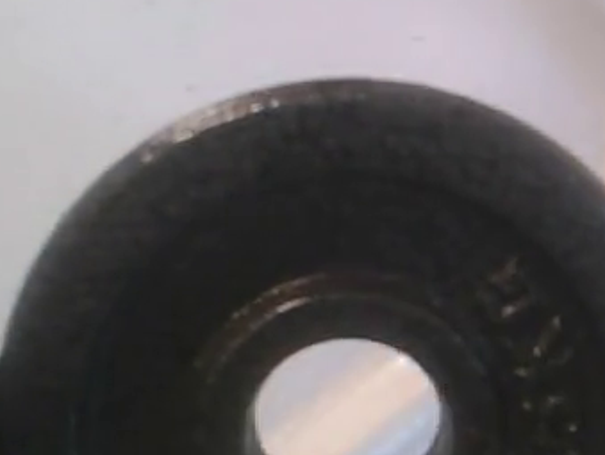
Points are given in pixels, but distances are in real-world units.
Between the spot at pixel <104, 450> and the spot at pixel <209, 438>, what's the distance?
They're about 0.012 m apart.
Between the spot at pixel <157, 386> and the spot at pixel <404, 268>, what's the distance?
They're about 0.032 m apart.
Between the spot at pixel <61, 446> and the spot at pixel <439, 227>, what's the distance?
They're about 0.051 m apart.
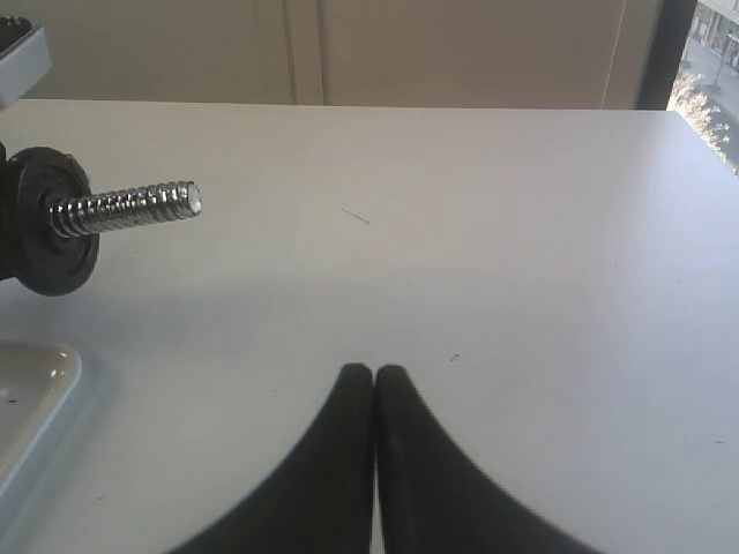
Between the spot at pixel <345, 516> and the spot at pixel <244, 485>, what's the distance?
They're about 0.216 m apart.
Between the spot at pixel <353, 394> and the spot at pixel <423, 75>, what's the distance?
They're about 0.834 m apart.
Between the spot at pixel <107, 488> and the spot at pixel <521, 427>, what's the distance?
They're about 0.197 m apart.
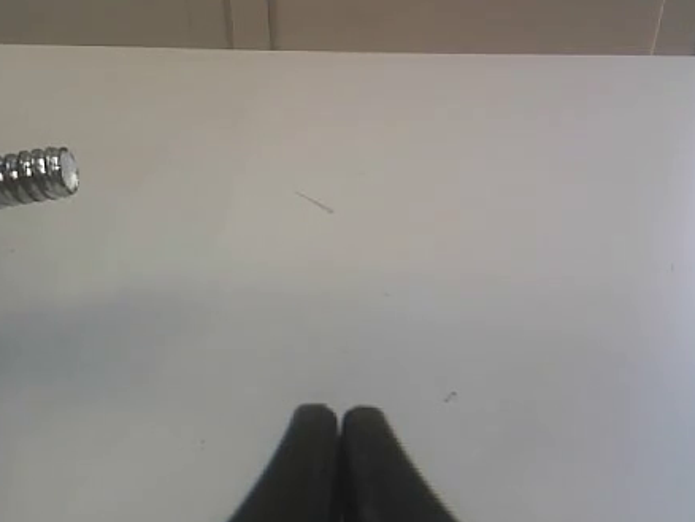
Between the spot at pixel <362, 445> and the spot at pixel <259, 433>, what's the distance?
They're about 0.215 m apart.
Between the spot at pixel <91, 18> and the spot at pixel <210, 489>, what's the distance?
They're about 0.764 m apart.
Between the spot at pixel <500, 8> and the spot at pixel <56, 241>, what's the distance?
They're about 0.615 m apart.
